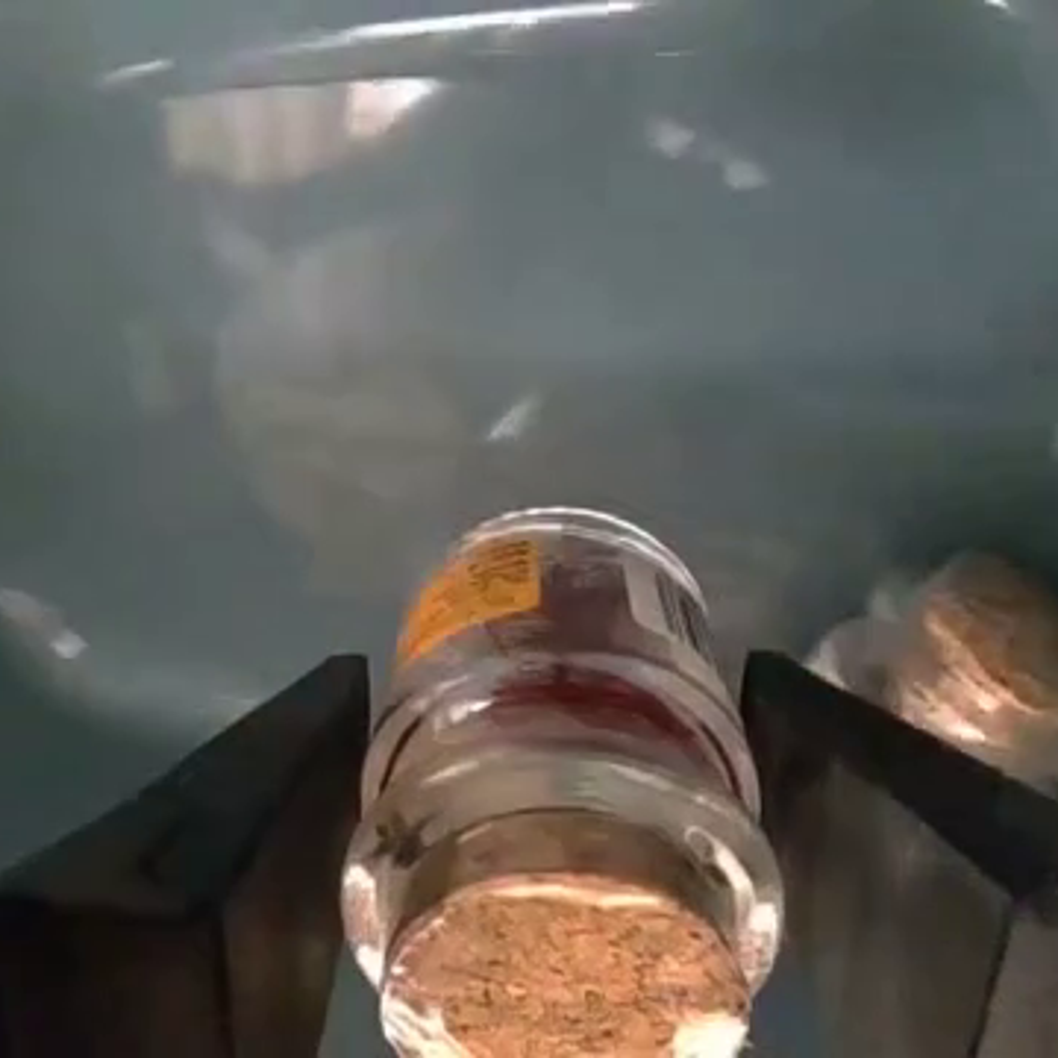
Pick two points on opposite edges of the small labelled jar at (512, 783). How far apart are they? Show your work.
True size ≈ 3.4 cm
Edges: (365, 783), (756, 783)
Apparent size = 756 − 365 = 391 px
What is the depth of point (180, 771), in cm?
7.6
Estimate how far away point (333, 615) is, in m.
0.21
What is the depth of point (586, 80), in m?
0.14
